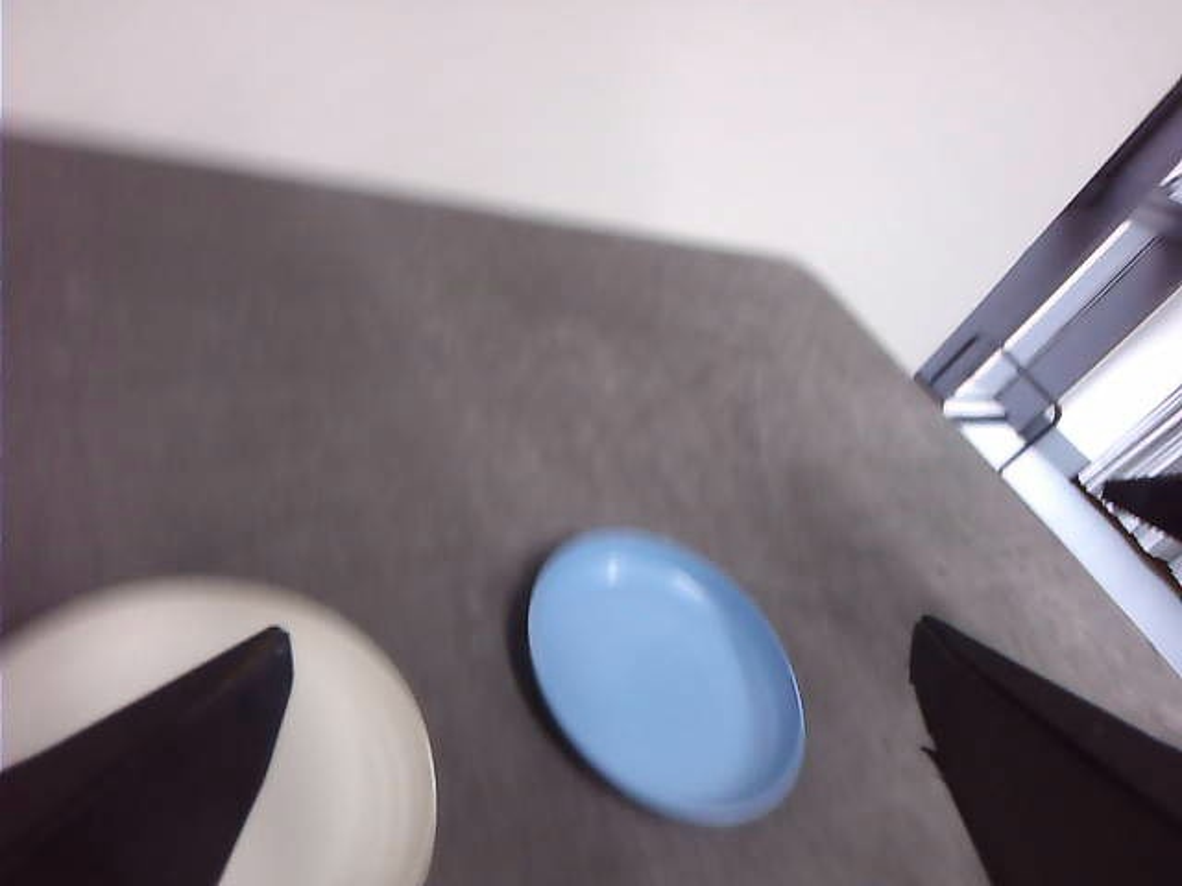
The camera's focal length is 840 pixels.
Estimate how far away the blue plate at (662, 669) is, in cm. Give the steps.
True size ≈ 20.1 cm
Opposite edges: (548, 559), (784, 795)
Size in the image = √((784 − 548)² + (795 − 559)²) = 334 px
Depth = focal length × true size / size in the image = 840 × 20.1 / 334 = 50.6 cm
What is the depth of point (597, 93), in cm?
84.7
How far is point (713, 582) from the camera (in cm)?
60.8
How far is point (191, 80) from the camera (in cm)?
65.6
